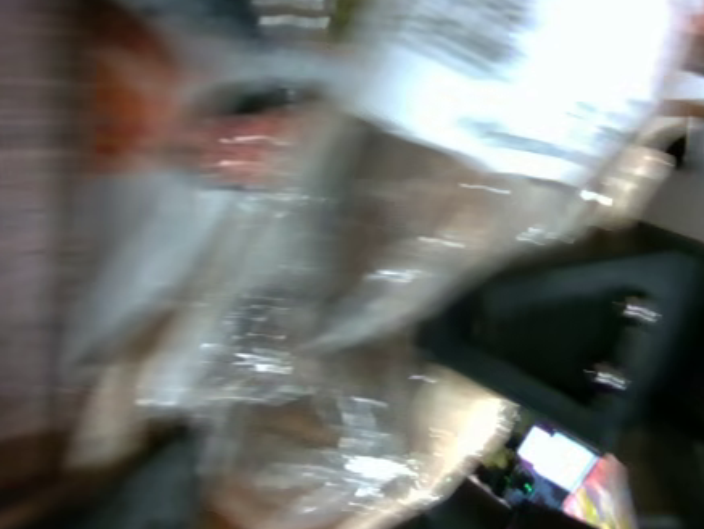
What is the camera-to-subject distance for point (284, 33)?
0.225ft

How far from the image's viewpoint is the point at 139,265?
0.218 feet

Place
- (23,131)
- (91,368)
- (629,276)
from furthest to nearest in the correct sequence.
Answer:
(629,276)
(91,368)
(23,131)

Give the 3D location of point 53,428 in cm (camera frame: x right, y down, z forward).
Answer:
(-3.7, 2.0, 6.9)

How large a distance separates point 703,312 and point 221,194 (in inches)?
5.50

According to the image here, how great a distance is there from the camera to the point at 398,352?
0.13 meters

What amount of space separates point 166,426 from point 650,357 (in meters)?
0.12

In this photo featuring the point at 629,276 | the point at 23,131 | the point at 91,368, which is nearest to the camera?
the point at 23,131

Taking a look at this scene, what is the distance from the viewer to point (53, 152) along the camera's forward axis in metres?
0.05

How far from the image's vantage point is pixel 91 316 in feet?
0.21

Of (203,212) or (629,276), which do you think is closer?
(203,212)

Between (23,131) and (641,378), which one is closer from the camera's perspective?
(23,131)

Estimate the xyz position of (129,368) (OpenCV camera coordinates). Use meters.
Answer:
(-0.030, 0.014, 0.074)

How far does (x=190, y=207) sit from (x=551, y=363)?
0.11 m

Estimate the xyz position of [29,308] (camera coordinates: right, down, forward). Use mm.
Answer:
(-34, 5, 58)

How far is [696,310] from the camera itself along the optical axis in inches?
5.49

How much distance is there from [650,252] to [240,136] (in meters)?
0.11

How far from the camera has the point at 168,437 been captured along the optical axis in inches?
3.64

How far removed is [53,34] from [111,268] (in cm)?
2.6

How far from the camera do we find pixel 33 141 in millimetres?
50

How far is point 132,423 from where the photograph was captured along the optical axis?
7.7 cm

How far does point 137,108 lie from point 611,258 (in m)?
0.12

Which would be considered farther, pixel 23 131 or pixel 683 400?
pixel 683 400
